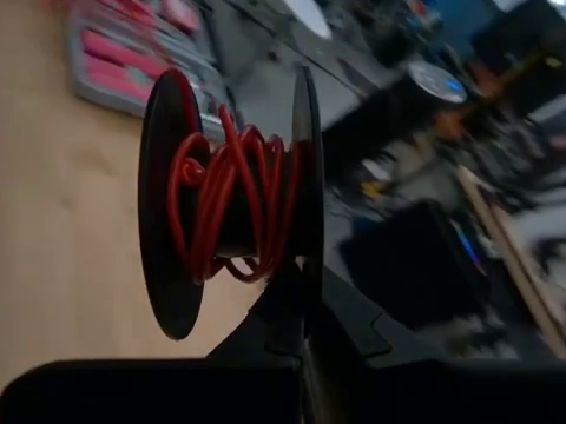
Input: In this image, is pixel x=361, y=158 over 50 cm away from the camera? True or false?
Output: True
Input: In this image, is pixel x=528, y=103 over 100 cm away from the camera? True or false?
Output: True
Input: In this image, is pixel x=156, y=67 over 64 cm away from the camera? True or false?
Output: False
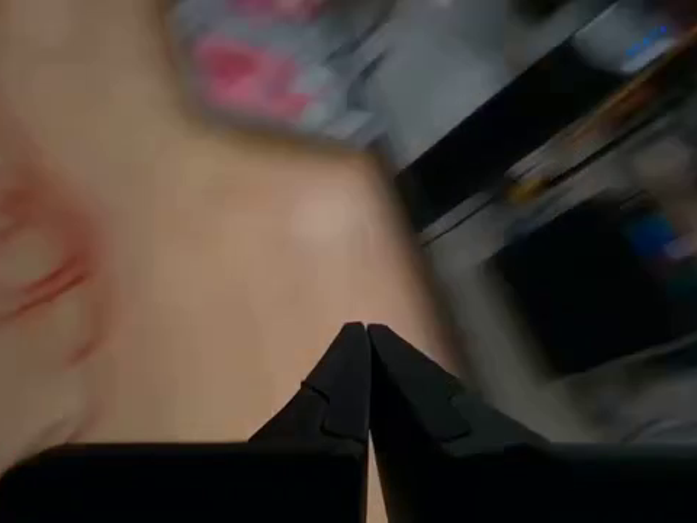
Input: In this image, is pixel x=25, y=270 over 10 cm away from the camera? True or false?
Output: True
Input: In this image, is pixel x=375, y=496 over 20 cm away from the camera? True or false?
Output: True
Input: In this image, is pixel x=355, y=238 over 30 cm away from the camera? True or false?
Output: True
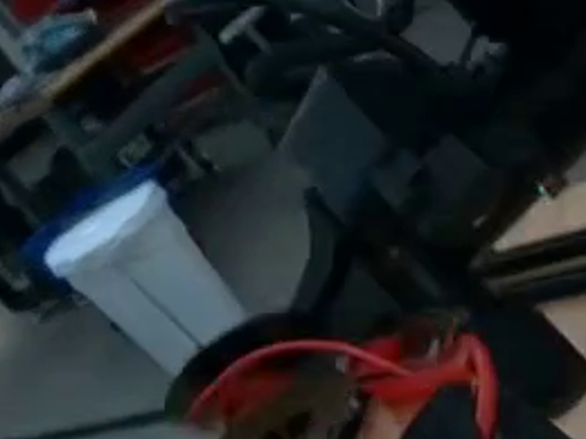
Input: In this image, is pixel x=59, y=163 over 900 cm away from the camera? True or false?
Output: False
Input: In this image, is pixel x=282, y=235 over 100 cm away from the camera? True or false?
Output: True
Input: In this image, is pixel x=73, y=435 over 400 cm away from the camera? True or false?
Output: False
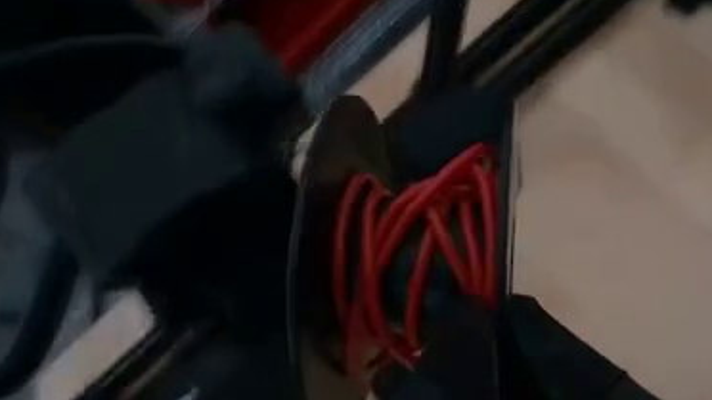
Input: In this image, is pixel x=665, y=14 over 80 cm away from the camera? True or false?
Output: False
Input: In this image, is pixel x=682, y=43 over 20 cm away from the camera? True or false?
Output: True
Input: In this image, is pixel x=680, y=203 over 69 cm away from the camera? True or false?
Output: False
